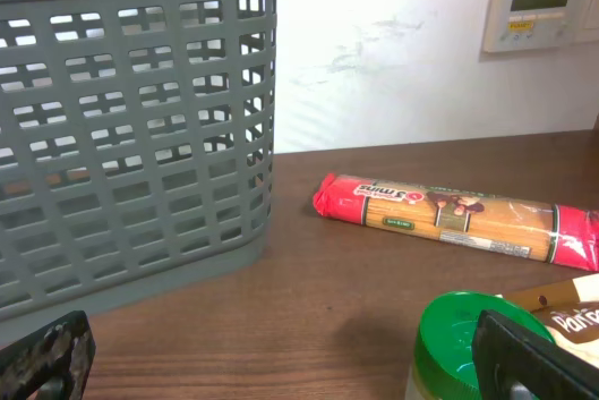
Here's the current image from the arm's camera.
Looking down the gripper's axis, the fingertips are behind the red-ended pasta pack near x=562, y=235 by 22.7 cm.
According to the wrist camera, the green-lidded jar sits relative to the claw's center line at 8.1 cm down.
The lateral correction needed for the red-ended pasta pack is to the right.
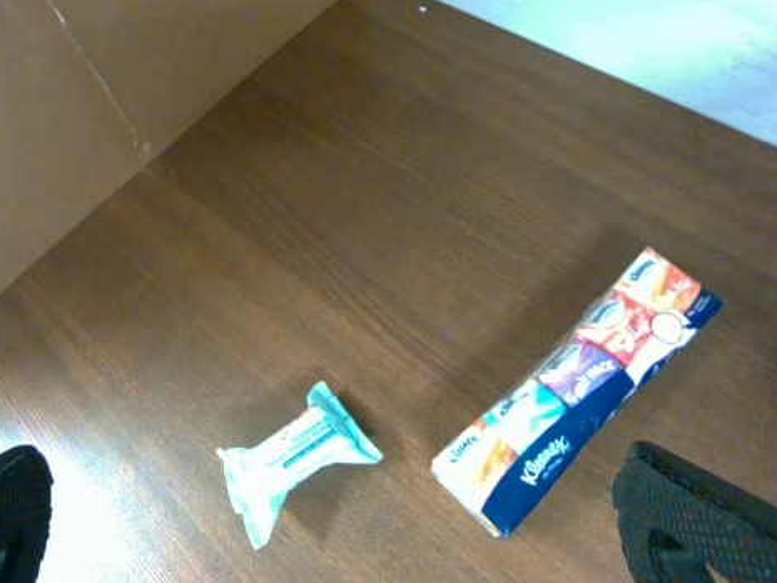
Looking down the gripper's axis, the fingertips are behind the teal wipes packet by 26.7 cm.
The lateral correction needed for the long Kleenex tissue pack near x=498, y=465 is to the right.
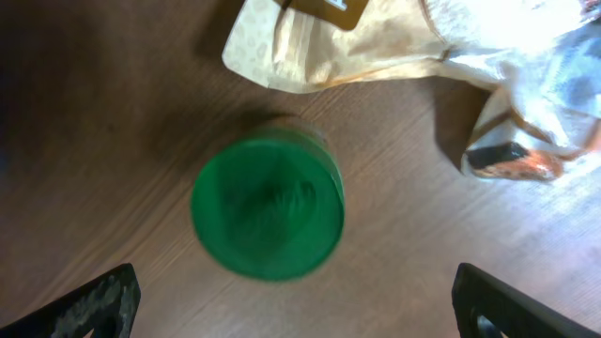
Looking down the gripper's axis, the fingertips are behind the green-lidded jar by 3.7 cm.
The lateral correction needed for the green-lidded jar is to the left.
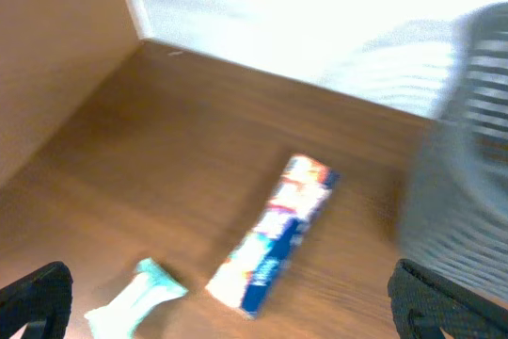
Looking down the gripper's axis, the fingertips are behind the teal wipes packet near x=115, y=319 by 21.3 cm.
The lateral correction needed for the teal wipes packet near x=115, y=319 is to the left.
